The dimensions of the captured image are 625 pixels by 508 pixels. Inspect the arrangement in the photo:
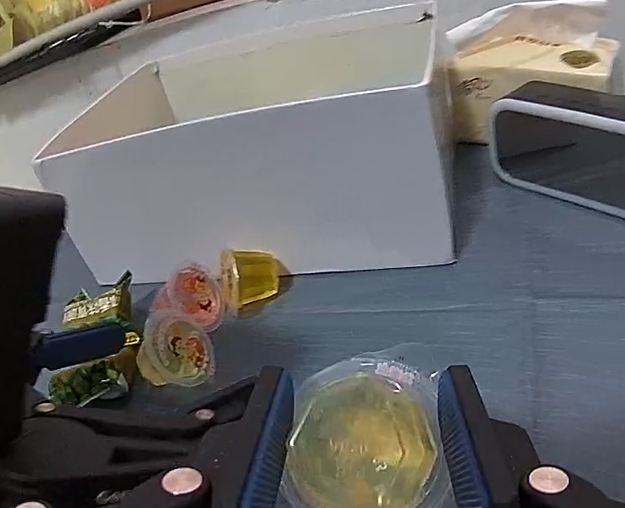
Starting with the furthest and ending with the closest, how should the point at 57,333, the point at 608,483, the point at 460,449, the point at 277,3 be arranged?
the point at 277,3
the point at 57,333
the point at 608,483
the point at 460,449

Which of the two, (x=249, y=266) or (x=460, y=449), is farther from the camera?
(x=249, y=266)

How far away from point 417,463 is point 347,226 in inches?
8.54

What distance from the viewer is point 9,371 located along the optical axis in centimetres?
14.0

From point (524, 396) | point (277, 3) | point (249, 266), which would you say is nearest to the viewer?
point (524, 396)

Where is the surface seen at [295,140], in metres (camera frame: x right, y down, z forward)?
(-0.010, -0.063, 0.285)

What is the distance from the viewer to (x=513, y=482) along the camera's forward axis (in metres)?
0.074

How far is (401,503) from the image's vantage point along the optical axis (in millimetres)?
110

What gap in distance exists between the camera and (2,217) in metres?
0.132

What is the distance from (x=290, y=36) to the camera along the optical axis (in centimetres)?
44.8

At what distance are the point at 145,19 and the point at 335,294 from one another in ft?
1.829

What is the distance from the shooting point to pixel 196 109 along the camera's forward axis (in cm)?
51.8

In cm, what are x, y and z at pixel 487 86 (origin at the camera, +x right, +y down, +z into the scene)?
(13.7, -13.4, 38.3)

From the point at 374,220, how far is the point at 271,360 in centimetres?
10.2

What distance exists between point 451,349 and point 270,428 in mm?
190

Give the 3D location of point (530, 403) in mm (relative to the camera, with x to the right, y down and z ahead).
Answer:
(103, 72, 227)

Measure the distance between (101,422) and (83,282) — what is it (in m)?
0.272

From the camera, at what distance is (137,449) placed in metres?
0.166

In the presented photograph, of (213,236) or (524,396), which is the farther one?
(213,236)

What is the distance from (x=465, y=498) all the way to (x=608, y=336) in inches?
7.99

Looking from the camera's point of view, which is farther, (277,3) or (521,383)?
(277,3)

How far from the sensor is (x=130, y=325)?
0.332 meters

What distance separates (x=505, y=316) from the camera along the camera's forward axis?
0.900 ft
